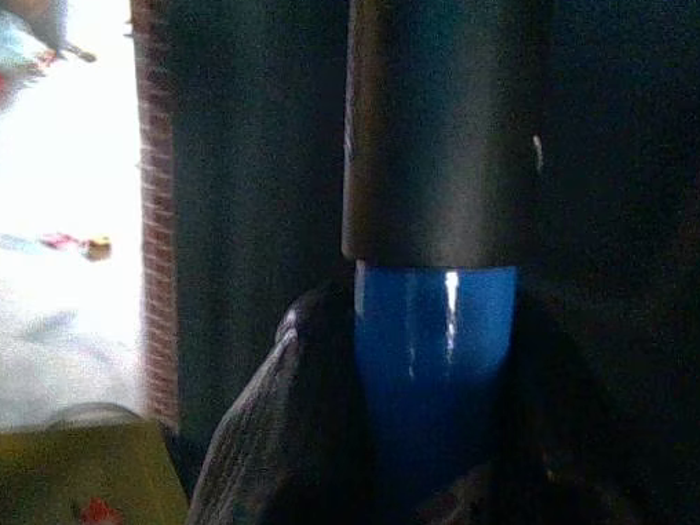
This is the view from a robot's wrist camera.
The camera is separated from pixel (522, 117) by 64mm.
Measured point to point, pixel (522, 117) and pixel (467, 310) are 23mm apart.
The camera sees pixel (416, 226) at a depth of 63mm.
Pixel (441, 240) has a depth from the camera of 63mm.
The depth of pixel (374, 230) is 66mm.
